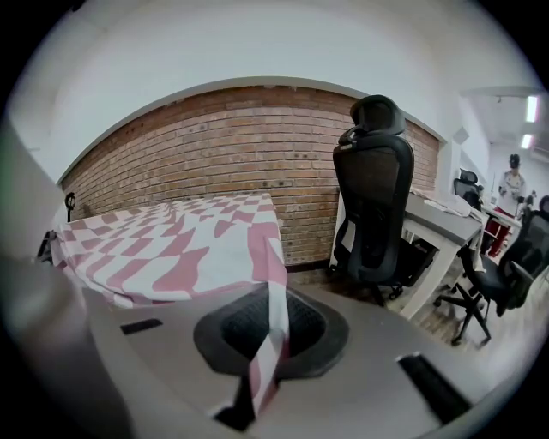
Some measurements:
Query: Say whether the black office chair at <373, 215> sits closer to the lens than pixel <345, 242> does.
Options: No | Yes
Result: Yes
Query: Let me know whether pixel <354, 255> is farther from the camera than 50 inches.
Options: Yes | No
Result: No
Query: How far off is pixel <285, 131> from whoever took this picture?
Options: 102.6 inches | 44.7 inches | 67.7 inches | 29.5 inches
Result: 29.5 inches
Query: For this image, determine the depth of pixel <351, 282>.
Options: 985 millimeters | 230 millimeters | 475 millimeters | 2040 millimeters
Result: 985 millimeters
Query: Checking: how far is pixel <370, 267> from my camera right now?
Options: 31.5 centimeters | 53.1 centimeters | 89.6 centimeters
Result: 53.1 centimeters
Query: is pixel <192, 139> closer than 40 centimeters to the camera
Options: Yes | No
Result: No
